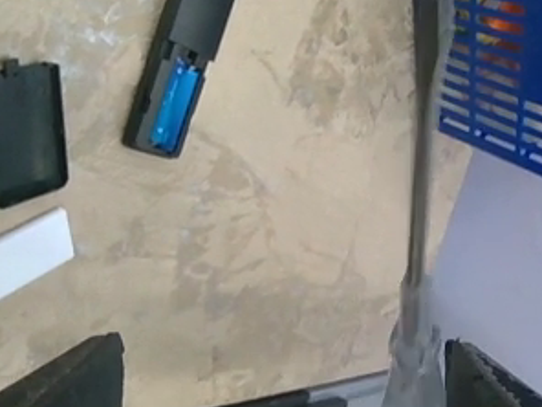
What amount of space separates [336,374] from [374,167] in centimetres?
20.6

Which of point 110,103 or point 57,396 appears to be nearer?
point 57,396

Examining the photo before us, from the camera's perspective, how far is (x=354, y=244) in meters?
0.616

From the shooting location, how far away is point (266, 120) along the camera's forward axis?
45.4 cm

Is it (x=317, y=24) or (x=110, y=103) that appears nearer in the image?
(x=110, y=103)

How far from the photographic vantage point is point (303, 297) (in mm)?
568

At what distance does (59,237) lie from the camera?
13.43 inches

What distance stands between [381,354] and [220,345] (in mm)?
310

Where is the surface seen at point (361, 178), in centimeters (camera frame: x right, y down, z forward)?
(7.5, -2.0, 58.8)

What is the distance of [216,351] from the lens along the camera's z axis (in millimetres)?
488

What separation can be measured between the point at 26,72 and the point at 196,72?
9.6cm

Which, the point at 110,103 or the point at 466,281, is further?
the point at 466,281

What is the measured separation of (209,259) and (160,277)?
43 millimetres

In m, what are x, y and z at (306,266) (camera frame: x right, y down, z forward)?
(0.028, 0.050, 0.557)

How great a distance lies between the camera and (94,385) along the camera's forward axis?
0.129 meters

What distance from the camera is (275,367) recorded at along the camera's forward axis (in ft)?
1.855

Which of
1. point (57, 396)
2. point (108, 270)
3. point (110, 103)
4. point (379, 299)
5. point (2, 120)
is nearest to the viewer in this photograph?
point (57, 396)

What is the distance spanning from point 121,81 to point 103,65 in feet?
0.047

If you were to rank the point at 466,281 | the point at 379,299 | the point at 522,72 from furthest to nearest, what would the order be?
the point at 466,281
the point at 379,299
the point at 522,72

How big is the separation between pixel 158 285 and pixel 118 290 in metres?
0.032

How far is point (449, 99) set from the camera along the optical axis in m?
0.601

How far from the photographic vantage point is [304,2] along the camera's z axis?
45.0 cm

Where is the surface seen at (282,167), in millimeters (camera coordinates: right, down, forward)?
(9, -24, 486)
